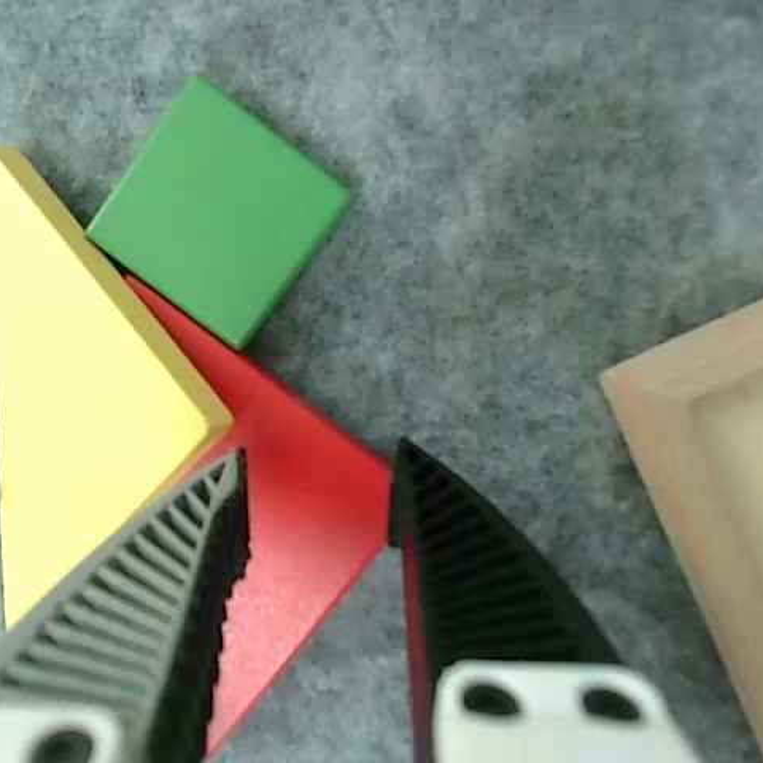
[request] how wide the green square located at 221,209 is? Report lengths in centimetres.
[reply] I'd say 3.6 centimetres.
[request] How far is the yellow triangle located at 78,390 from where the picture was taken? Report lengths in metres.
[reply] Looks like 0.128 metres.
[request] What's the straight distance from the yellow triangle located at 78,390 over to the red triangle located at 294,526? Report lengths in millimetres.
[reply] About 46 millimetres apart.
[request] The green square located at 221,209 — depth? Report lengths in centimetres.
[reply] Around 12.8 centimetres.
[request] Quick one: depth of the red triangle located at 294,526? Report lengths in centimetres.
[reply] I'd estimate 13.3 centimetres.
